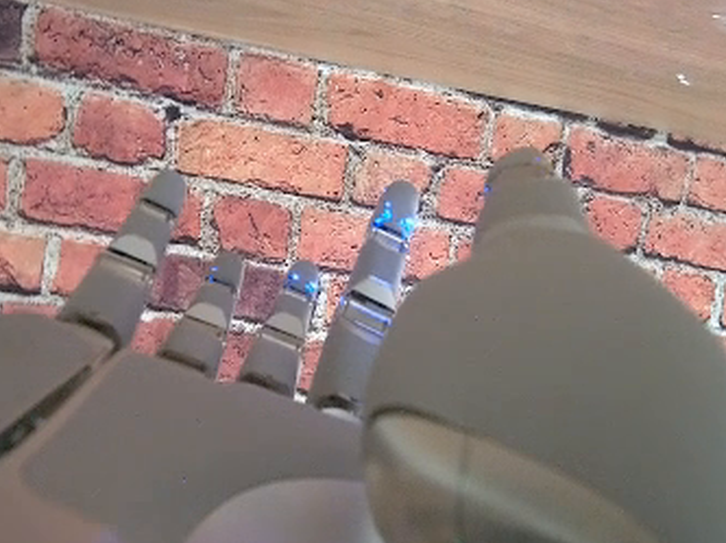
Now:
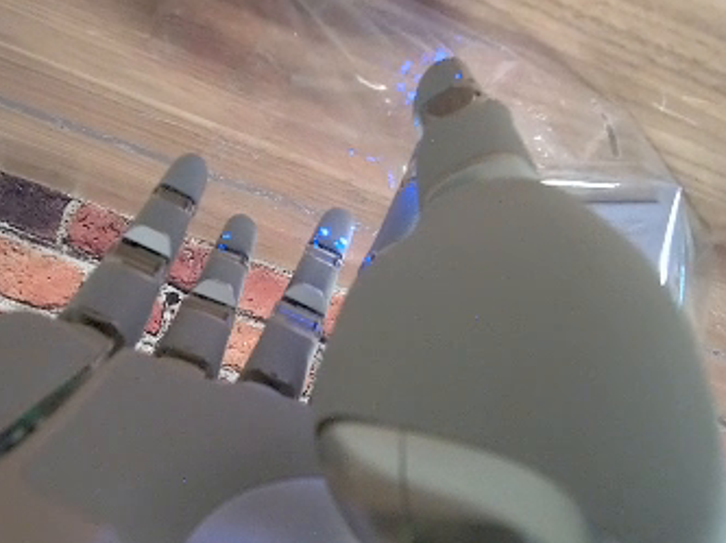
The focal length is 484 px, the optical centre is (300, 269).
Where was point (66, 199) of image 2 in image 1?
[21, 6]
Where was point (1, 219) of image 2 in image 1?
out of view
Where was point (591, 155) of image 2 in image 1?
out of view
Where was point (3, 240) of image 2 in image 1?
out of view
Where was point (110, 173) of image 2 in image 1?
out of view
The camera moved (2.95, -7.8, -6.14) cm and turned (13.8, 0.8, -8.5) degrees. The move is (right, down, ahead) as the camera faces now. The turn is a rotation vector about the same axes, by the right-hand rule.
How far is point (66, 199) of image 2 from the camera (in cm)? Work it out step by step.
Match in image 1: (21, 6)
Lens distortion: small, but non-square pixels can throw off triangulation
Depth ≈ 57.3 cm
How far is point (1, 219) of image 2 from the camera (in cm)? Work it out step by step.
Match in image 1: out of view, so can't triangulate
Depth ≈ 55.9 cm
